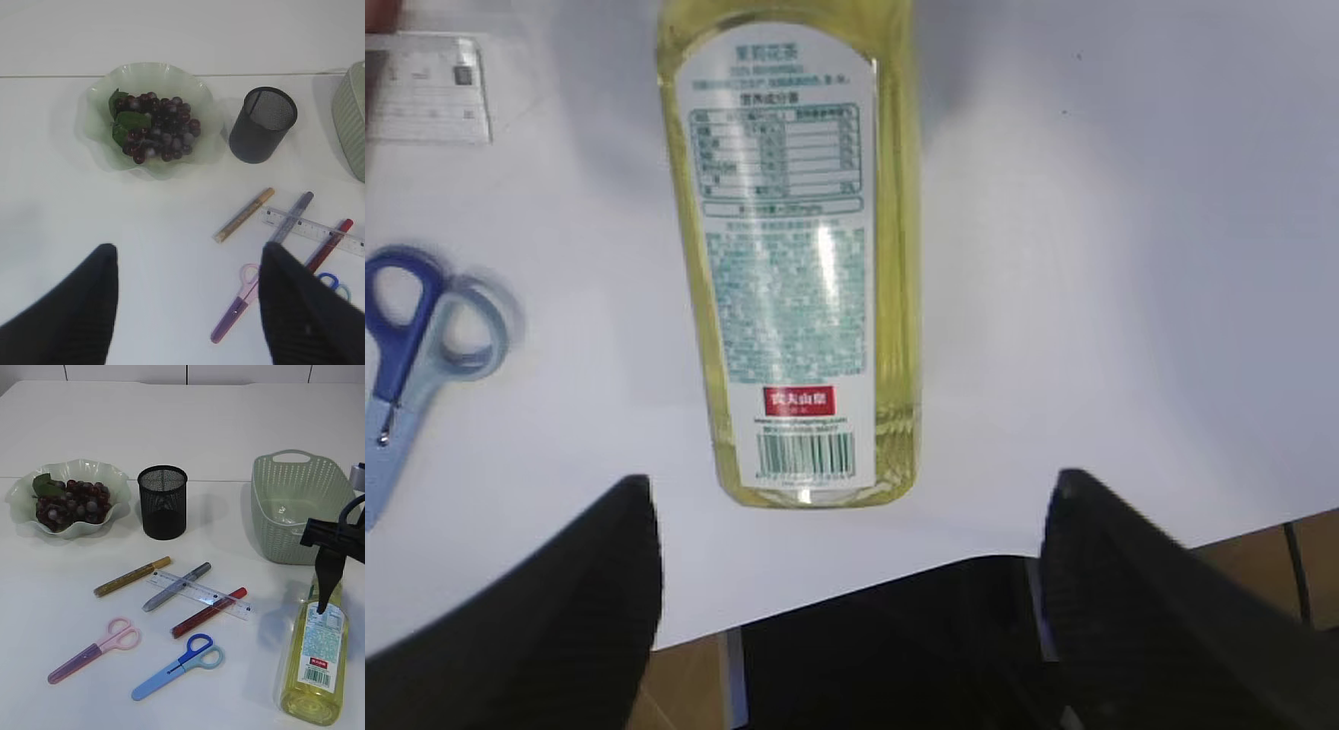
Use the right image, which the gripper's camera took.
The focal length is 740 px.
Prompt: Is the blue scissors at (412,333) leftwards compared to the claw?
Response: yes

Prompt: Using the camera on my hand, how far up or down is the bottle at (789,242) from where I point? A rough figure will do. Write numbers in words.
Response: up two centimetres

Prompt: Along the gripper's forward direction, how far do the fingertips have left to the blue scissors at (412,333)? A rough figure will do. Write numbers in words.
Response: fourteen centimetres

Prompt: Which direction, left or right, aligns the end effector with the bottle at (789,242)?
Response: left

Prompt: how far till the fingertips are even with the bottle at (789,242)
A rough figure will do. Write numbers in words.
Response: seven centimetres

